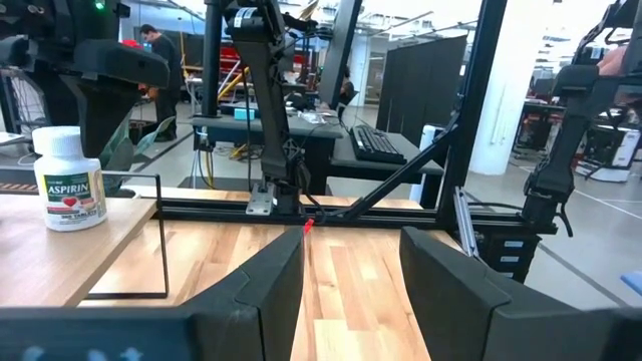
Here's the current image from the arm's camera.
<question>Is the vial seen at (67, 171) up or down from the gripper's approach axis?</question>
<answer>down</answer>
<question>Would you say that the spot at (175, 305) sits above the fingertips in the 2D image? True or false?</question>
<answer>False</answer>
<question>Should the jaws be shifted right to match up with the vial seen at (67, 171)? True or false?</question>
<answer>False</answer>
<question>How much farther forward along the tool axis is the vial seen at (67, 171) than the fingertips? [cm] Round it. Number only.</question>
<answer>18</answer>
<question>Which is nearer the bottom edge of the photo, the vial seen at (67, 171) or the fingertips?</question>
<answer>The fingertips</answer>
